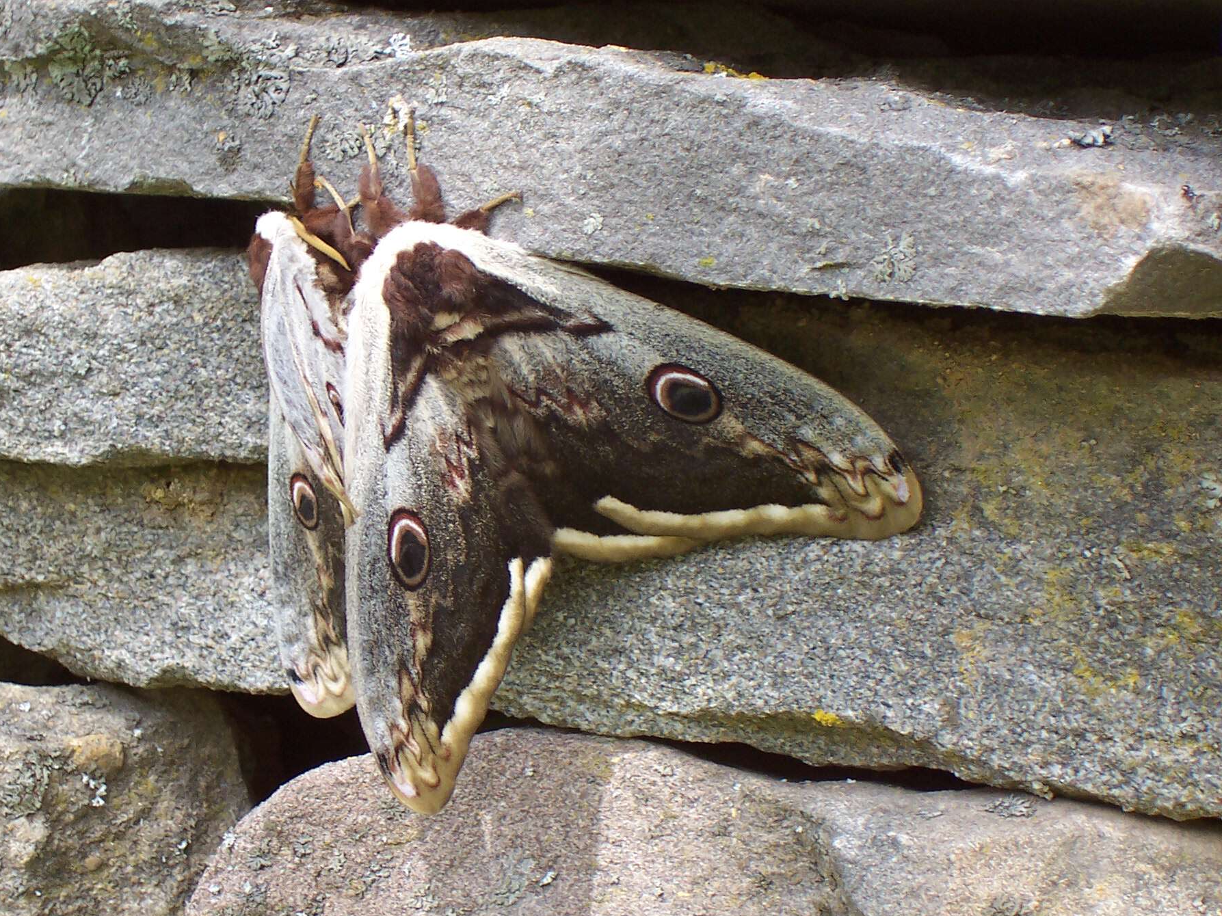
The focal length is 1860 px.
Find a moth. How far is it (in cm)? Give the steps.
Location: (501, 456)
Opposite edges: (273, 467), (884, 433)
Size in pixels = √((884 − 273)² + (467 − 433)²) = 612 px
Physical size ≈ 6.9 cm
Depth = focal length × physical size / size in pixels = 1860 × 6.9 / 612 = 21.0 cm
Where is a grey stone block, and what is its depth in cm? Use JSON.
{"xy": [100, 362], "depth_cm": 23.6}
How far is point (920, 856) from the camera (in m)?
0.212
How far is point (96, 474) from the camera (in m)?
0.248
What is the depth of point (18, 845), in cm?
24.6
